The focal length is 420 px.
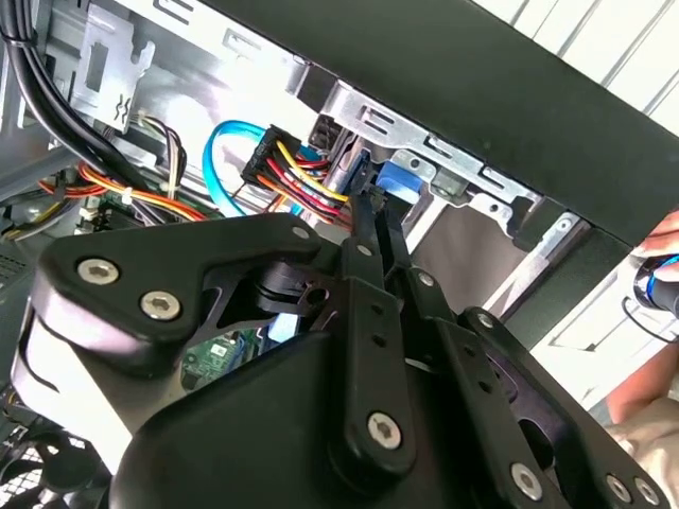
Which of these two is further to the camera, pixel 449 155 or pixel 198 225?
pixel 449 155

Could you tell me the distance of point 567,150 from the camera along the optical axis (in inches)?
5.22

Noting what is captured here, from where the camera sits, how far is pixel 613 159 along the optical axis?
13.3 centimetres

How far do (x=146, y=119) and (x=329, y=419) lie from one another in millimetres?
259

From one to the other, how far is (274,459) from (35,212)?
36.4 cm

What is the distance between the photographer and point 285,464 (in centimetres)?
6.1

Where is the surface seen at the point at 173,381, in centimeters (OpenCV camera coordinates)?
(-2.9, 2.3, 7.4)

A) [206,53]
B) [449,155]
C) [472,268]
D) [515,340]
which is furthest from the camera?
[206,53]

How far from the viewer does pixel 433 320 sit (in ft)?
0.35

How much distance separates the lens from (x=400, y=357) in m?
0.08

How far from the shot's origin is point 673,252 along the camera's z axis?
1.019 ft

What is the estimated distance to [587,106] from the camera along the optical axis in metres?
0.13

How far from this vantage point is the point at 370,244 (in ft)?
0.44

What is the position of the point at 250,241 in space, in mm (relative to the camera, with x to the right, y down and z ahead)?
(-21, -3, 100)

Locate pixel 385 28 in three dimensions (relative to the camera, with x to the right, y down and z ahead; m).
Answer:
(0.013, -0.064, 0.119)

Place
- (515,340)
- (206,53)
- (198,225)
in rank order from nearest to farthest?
(198,225), (515,340), (206,53)

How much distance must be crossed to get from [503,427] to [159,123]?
26.3 centimetres

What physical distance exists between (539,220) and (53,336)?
14.7cm

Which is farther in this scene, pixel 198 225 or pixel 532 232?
pixel 532 232

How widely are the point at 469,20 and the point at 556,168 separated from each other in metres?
0.05

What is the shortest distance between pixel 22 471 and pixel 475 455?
0.41 meters

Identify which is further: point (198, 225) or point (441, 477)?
point (198, 225)

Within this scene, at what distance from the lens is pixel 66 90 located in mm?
286
